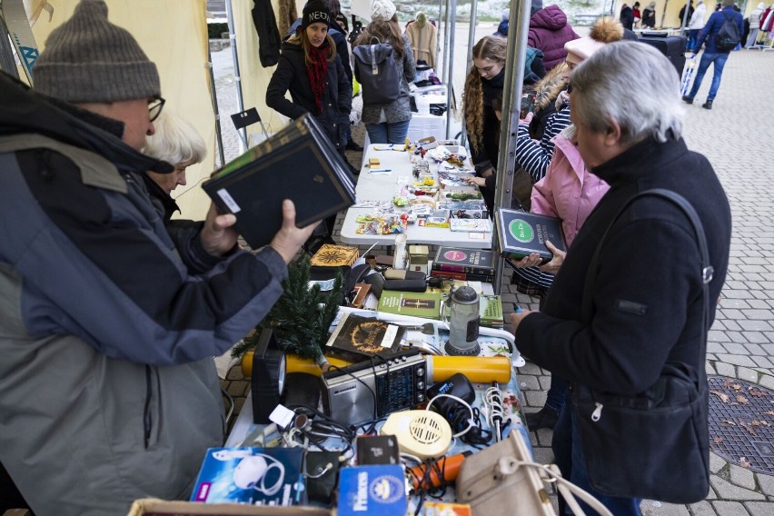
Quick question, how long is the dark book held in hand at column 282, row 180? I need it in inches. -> 10.7 in
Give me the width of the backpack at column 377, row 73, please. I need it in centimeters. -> 25.8 cm
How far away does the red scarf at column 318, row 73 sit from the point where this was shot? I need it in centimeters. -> 353.6 cm
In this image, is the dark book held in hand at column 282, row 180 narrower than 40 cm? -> Yes
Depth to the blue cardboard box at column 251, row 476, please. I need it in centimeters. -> 120.7 cm
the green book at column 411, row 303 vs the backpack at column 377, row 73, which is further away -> The backpack
